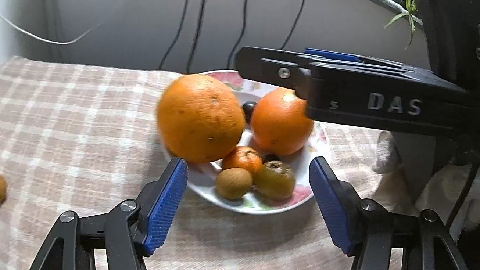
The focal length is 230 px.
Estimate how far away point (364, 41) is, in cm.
48.6
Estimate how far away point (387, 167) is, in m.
0.13
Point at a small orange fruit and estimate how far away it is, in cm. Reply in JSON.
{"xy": [243, 157], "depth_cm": 18.8}
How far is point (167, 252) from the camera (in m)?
0.14
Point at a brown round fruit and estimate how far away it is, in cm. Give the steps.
Pixel: (235, 182)
Endpoints: (215, 184), (252, 184)
Span in the image = 252 - 215 = 37 px
Actual span: about 2.8 cm
Depth = focal length * actual span / span in the image = 230 * 2.8 / 37 = 17.4 cm
